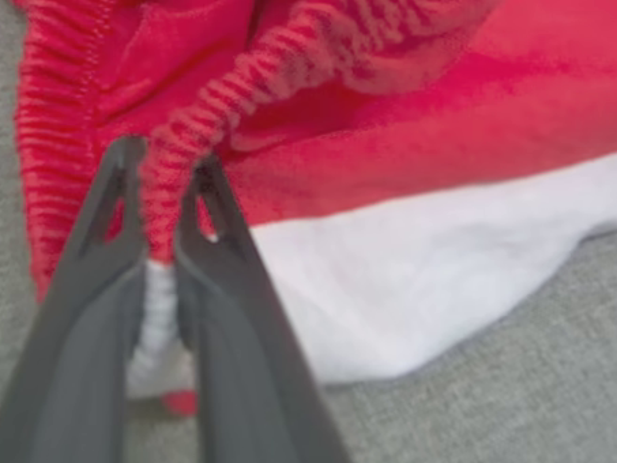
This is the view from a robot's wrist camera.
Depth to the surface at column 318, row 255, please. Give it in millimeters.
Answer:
134 mm
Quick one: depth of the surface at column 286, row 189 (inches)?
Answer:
5.3 in
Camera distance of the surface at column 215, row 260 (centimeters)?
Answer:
8.0 cm
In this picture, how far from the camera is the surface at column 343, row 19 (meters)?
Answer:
0.104 m
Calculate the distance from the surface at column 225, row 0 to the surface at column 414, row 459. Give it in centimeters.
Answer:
9.4 cm
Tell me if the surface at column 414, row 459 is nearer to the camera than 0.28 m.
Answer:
Yep
